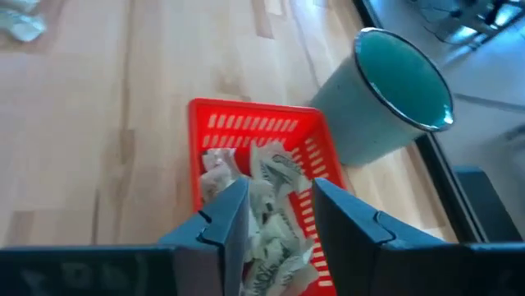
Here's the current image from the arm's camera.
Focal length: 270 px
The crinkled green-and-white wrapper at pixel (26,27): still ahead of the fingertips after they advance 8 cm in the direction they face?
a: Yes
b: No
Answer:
a: Yes
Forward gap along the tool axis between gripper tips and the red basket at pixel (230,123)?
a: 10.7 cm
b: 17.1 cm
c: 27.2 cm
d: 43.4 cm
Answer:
a: 10.7 cm
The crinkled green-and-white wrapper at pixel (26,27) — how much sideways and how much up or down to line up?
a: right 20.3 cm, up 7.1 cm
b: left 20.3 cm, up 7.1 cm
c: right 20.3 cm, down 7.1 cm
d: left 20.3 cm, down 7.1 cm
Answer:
b: left 20.3 cm, up 7.1 cm
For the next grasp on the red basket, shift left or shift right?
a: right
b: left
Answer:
b: left
